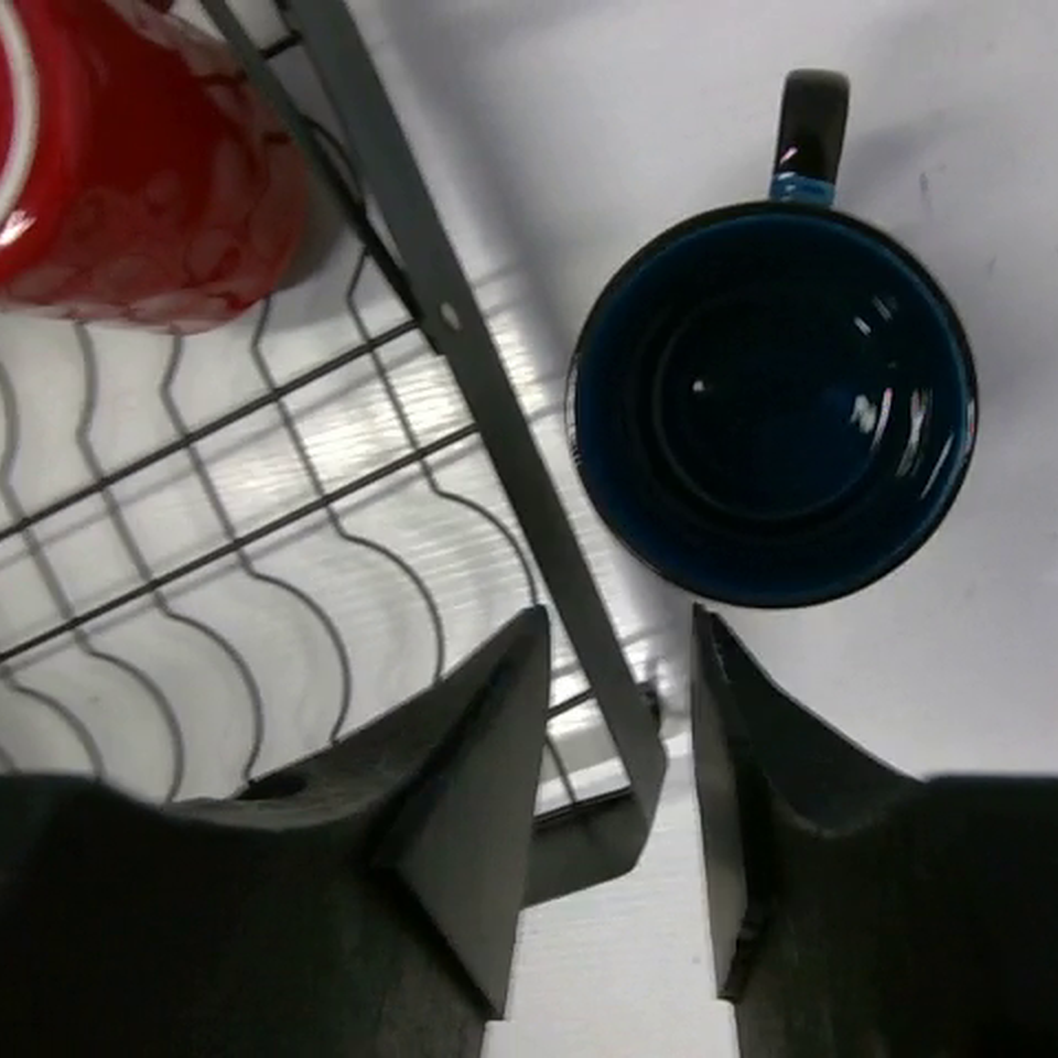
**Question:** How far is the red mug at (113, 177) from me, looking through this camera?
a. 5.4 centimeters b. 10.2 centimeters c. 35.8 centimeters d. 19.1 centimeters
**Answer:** d

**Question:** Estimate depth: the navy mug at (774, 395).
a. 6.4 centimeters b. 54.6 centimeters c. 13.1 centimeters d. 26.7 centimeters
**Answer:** d

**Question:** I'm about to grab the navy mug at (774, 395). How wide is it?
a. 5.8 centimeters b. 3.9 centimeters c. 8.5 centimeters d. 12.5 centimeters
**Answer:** c

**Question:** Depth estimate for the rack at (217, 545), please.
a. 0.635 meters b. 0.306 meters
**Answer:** b

